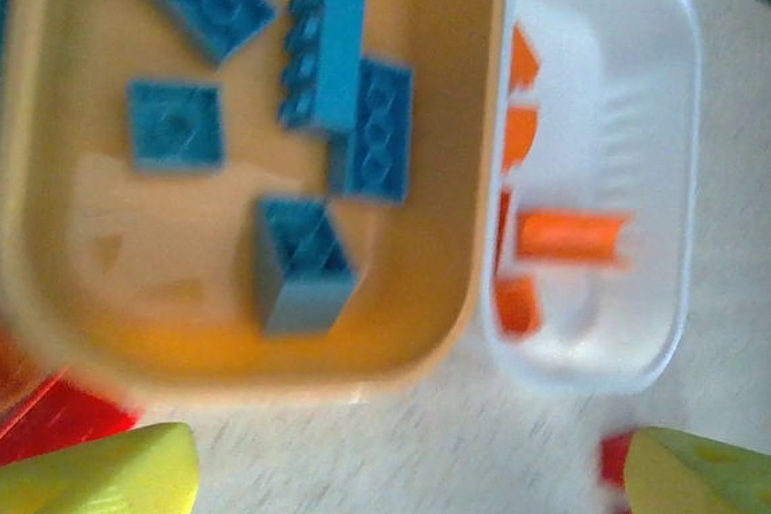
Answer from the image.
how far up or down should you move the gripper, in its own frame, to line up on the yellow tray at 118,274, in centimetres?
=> 2.2 centimetres down.
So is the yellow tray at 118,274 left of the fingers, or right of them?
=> Left.
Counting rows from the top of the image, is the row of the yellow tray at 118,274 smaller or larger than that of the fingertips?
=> Smaller.
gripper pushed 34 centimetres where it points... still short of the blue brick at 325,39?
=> No.
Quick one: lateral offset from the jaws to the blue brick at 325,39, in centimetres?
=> 3.6 centimetres left.
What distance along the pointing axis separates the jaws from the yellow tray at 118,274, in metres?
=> 0.105 metres.
